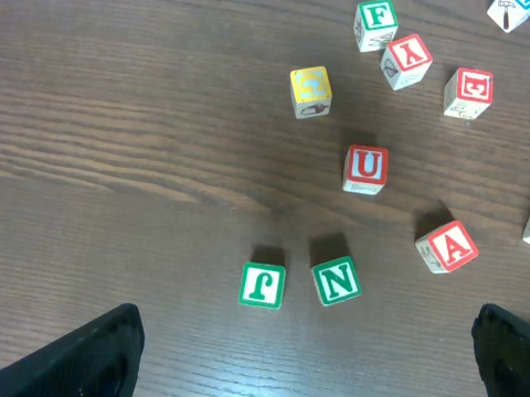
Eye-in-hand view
L/R offset to the green-edged block located at column 338, row 286 from the tips?
A: right 2.4 centimeters
B: left 2.4 centimeters
A
Along the line the hand is pointing, how far ahead of the fingertips does the green-edged block located at column 338, row 286 lie?
A: 13.2 centimeters
B: 5.4 centimeters
C: 8.4 centimeters
D: 20.7 centimeters
A
